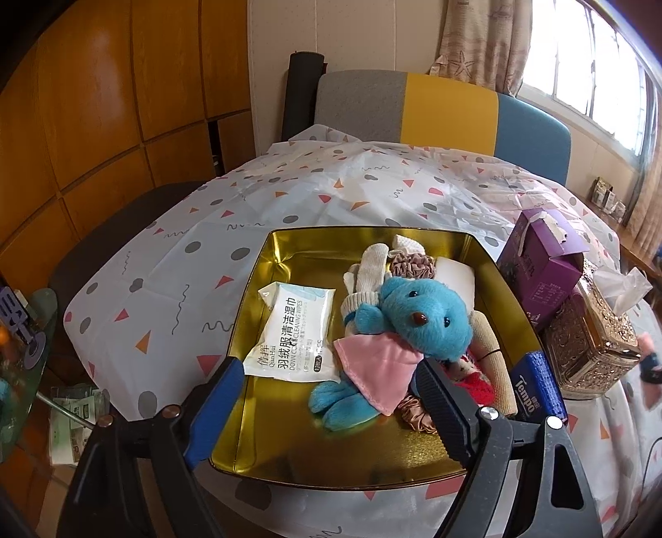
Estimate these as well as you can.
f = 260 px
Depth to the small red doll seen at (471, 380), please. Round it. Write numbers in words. Seventeen centimetres
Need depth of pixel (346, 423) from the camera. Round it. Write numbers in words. Seventeen centimetres
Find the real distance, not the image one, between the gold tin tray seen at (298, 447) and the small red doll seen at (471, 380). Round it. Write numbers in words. Fifteen centimetres
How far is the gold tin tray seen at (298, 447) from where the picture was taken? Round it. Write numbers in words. Seventeen centimetres
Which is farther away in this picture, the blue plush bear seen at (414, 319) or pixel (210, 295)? Pixel (210, 295)
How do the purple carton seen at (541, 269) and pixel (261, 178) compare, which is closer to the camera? The purple carton seen at (541, 269)
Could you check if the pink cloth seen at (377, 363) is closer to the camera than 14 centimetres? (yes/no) No
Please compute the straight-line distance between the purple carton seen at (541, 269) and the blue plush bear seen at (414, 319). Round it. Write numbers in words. Sixteen centimetres
